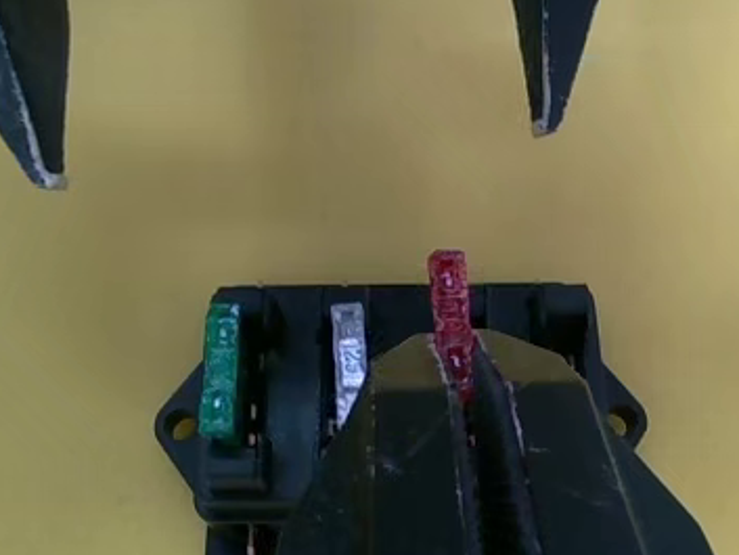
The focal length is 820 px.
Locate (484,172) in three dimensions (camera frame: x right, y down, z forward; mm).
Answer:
(23, -21, 166)

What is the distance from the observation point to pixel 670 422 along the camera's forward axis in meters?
0.14

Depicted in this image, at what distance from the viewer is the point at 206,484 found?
4.88 inches

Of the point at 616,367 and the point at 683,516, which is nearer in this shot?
the point at 683,516

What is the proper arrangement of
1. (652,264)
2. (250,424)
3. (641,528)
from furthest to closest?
(652,264), (250,424), (641,528)

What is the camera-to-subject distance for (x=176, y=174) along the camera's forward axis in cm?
16.5

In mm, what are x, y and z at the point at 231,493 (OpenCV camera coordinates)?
(-21, 33, 125)

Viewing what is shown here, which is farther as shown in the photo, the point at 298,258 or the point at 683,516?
the point at 298,258

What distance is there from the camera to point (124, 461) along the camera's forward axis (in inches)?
5.59

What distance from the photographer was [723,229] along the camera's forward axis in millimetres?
160

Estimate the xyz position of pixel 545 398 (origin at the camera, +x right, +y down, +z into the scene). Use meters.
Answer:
(0.016, 0.011, 0.074)

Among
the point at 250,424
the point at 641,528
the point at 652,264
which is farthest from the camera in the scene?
the point at 652,264

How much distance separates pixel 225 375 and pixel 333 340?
0.058 ft

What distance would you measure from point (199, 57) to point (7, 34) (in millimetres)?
67

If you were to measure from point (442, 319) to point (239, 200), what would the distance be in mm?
74

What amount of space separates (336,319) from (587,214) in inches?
2.40

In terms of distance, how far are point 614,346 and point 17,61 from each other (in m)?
0.11

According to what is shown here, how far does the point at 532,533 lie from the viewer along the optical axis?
63 millimetres

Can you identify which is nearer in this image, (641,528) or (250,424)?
(641,528)

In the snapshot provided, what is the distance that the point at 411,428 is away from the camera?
0.07m

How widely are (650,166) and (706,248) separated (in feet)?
0.07

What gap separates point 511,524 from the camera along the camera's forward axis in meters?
0.07

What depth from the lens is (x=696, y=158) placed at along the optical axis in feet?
0.55
